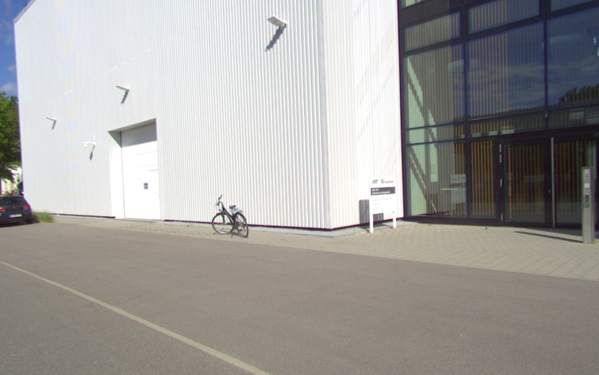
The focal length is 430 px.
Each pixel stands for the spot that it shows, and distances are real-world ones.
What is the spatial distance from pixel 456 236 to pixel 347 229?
9.95 ft

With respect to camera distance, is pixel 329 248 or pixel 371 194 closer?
pixel 329 248

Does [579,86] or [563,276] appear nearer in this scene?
[563,276]

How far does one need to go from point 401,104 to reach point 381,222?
3914 mm

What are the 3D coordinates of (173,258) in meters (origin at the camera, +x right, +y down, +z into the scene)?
(-2.81, 1.53, 9.54)

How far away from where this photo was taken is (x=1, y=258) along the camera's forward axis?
435 inches

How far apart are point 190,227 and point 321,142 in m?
6.46

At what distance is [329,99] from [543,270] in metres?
6.89

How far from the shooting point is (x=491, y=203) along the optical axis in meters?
12.8

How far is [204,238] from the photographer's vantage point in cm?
1248

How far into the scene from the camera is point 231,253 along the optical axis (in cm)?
976

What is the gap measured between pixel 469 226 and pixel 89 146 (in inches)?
778

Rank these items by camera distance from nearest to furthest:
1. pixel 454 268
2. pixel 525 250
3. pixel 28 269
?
pixel 454 268, pixel 525 250, pixel 28 269

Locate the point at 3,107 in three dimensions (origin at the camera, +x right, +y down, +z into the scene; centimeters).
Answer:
(-3227, -847, 4600)

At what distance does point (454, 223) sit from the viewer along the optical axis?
13.6 metres

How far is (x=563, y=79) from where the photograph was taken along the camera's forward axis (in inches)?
448

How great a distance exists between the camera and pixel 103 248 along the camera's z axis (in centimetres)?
1174

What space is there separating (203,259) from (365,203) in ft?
18.4

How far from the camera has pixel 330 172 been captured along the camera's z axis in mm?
11825

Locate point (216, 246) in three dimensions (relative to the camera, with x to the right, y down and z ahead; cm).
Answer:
(-211, 145, 1097)

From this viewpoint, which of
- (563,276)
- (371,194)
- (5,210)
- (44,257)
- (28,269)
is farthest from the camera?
(5,210)

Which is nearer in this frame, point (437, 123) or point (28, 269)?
point (28, 269)

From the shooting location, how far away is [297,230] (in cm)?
1284
